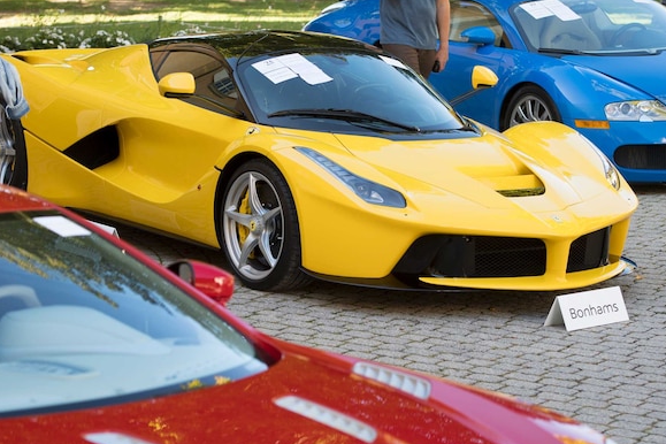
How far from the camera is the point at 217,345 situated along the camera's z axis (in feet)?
12.0

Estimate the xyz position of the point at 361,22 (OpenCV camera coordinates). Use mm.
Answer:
(250, -1736, 12151)

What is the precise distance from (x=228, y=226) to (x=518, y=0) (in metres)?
4.56

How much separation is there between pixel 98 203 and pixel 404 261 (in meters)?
2.33

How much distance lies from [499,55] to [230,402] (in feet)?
26.2

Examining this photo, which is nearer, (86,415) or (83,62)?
(86,415)

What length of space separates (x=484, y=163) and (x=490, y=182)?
219 mm

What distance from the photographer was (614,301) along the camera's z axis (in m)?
7.27

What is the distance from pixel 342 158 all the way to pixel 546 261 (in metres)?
1.18

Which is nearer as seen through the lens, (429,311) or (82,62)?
(429,311)

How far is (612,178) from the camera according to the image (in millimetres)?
7872

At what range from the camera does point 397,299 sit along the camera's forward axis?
25.0 ft

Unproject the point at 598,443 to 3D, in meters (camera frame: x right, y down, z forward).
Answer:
(0.67, 0.56, 3.54)

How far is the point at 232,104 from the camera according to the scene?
793 centimetres

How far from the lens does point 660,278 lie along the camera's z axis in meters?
8.13

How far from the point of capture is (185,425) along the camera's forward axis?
3.06 m

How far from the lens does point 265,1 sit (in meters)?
25.1

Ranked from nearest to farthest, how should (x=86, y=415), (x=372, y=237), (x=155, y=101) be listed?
(x=86, y=415)
(x=372, y=237)
(x=155, y=101)

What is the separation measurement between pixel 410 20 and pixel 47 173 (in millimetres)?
3088

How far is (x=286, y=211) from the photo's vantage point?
7202 mm

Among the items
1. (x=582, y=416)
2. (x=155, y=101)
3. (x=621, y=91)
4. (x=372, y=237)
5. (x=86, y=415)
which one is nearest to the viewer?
(x=86, y=415)

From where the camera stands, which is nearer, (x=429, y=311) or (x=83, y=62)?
(x=429, y=311)

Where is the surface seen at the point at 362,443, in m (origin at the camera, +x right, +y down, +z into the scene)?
(0.07, 0.49, 3.10)
